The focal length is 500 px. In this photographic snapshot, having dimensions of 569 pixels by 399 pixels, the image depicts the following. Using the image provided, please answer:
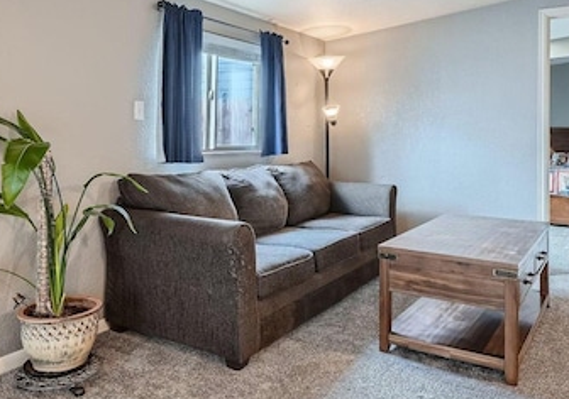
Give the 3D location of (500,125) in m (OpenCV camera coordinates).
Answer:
(1.75, -0.61, 4.03)

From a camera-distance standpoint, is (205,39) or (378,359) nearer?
(378,359)

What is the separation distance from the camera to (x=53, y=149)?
2.45m

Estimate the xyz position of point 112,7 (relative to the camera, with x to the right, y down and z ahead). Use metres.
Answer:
(-0.97, -1.09, 2.69)

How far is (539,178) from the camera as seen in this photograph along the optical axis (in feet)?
12.8

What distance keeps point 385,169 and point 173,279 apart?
2676 millimetres

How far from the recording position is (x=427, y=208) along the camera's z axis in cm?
444

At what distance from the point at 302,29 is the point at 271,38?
0.54 meters

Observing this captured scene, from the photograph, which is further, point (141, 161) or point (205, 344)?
point (141, 161)

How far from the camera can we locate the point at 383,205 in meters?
3.91

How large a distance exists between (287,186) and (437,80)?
1.70 meters

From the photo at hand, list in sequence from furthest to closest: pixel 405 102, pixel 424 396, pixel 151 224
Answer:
1. pixel 405 102
2. pixel 151 224
3. pixel 424 396

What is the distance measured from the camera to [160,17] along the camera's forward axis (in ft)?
9.75

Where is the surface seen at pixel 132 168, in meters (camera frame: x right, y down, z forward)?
(-0.90, -0.19, 2.91)

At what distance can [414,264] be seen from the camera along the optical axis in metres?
2.42

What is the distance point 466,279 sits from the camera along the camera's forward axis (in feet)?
7.56

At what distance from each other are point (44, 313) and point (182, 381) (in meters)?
0.67

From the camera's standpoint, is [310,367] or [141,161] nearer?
[310,367]

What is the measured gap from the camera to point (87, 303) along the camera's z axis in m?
2.39

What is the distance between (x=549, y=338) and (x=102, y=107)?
2695 millimetres

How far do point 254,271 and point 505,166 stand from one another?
2601 millimetres

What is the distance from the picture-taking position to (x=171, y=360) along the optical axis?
2435 mm

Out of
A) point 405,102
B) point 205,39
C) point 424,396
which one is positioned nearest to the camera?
point 424,396
